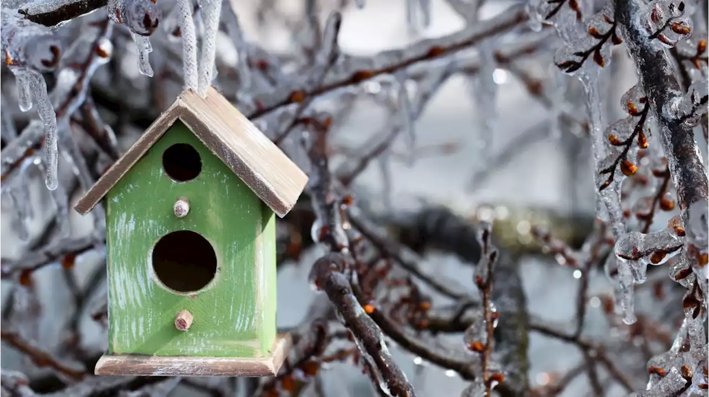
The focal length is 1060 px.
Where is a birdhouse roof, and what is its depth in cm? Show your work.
Position in the image: (223, 144)
Edges: (132, 146), (306, 176)
Apparent size = sqrt((306 - 132)**2 + (176 - 146)**2) = 177 px
Actual size ~ 6.1 cm
Distance from the camera = focal length * actual size / apparent size = 1060 * 6.1 / 177 = 36.5 cm
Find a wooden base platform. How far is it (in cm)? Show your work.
Position in the image: (195, 364)
Edges: (93, 371), (285, 358)
Apparent size = sqrt((285 - 93)**2 + (371 - 358)**2) = 192 px
Actual size ~ 6.7 cm
Distance from the camera = focal length * actual size / apparent size = 1060 * 6.7 / 192 = 37.0 cm
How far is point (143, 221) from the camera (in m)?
0.373
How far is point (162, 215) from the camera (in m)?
0.371
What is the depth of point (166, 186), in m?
0.371
